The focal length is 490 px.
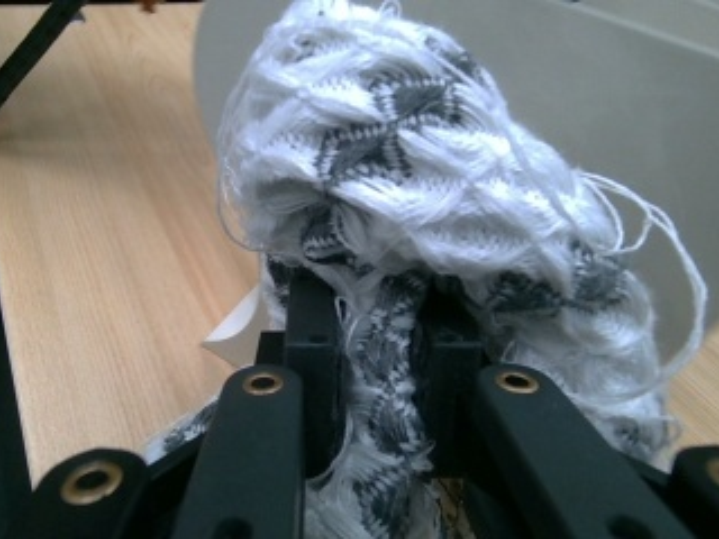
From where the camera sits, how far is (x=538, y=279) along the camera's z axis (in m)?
0.083

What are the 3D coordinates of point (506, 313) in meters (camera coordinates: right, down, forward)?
(0.025, 0.008, 0.087)

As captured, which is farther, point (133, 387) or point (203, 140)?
point (203, 140)

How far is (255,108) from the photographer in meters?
0.084

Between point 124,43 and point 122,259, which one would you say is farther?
point 124,43

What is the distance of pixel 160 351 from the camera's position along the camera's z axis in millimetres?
211

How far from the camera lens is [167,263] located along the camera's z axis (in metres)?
0.246

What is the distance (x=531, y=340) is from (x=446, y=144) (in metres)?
0.037

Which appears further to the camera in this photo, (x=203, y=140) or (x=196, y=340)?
(x=203, y=140)

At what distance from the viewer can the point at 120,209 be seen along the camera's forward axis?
0.867 feet

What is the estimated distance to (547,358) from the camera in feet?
0.291

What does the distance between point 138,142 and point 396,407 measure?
0.969 feet

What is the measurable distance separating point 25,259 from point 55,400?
83 millimetres

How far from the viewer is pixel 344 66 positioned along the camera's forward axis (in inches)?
3.21

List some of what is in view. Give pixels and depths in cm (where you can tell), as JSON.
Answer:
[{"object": "cloth", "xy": [405, 169], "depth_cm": 7.9}, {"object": "rack panel", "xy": [571, 68]}]

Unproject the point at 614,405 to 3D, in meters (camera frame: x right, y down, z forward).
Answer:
(0.045, 0.024, 0.090)

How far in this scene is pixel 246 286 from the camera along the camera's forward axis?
248 millimetres

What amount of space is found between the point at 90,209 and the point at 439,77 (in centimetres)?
23.9
